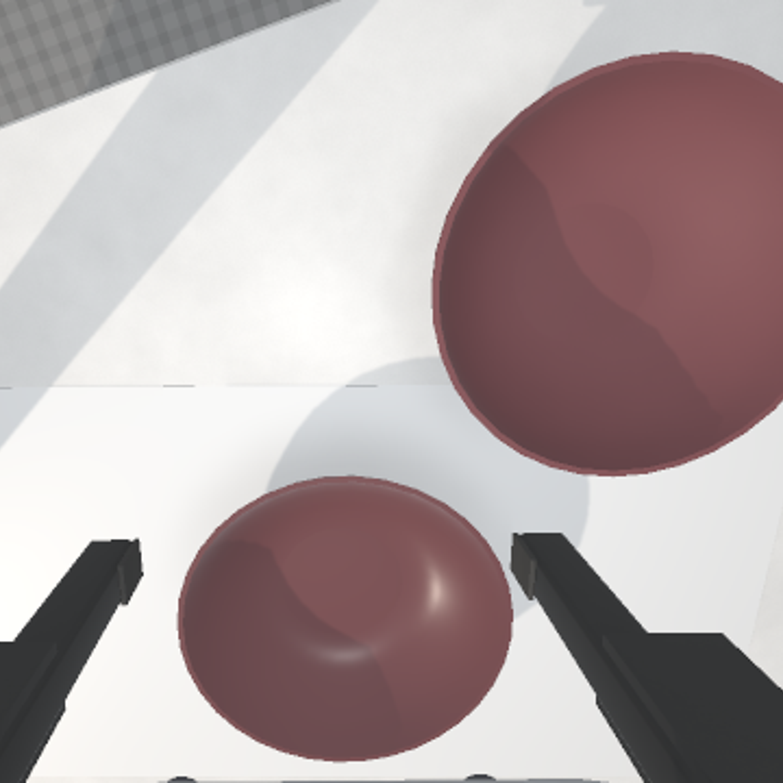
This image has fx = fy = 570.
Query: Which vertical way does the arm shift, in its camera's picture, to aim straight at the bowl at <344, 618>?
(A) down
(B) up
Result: (A) down
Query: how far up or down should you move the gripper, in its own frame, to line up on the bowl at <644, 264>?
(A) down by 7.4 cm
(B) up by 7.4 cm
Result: (B) up by 7.4 cm
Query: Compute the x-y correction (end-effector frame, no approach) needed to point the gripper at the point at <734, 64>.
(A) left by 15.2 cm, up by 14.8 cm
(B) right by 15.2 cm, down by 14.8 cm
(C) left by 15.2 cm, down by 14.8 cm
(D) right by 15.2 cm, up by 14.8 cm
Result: (D) right by 15.2 cm, up by 14.8 cm
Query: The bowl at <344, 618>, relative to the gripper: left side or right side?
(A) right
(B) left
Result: (A) right
